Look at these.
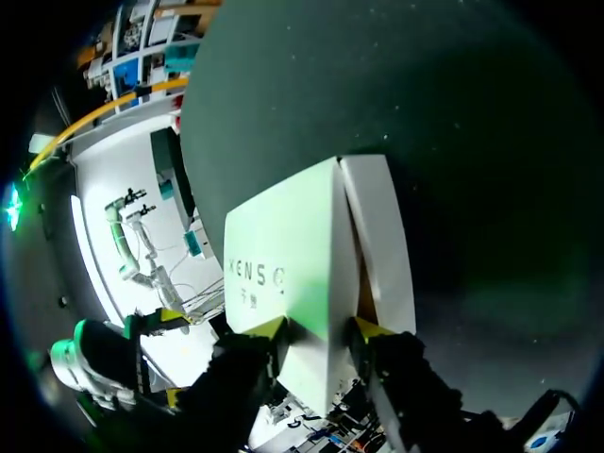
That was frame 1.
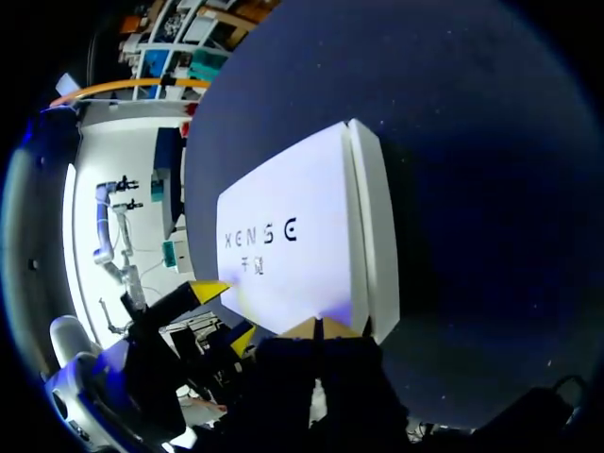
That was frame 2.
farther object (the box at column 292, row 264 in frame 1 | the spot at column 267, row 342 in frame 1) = box at column 292, row 264 in frame 1
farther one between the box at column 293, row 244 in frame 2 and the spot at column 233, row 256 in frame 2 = spot at column 233, row 256 in frame 2
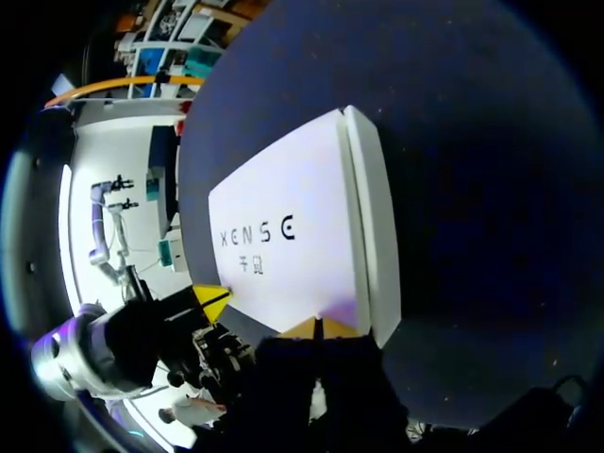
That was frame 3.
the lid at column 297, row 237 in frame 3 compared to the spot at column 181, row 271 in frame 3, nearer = lid at column 297, row 237 in frame 3
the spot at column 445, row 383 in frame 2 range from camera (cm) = 10.9
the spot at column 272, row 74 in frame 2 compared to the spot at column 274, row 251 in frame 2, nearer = spot at column 274, row 251 in frame 2
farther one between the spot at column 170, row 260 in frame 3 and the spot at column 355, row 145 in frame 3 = spot at column 170, row 260 in frame 3
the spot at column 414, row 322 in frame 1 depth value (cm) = 12.6
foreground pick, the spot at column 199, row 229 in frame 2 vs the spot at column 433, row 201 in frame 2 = spot at column 433, row 201 in frame 2
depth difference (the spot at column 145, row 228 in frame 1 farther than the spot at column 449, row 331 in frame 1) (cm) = 199.6
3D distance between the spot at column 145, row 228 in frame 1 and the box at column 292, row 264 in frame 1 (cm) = 319.4
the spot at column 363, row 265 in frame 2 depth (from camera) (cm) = 10.3
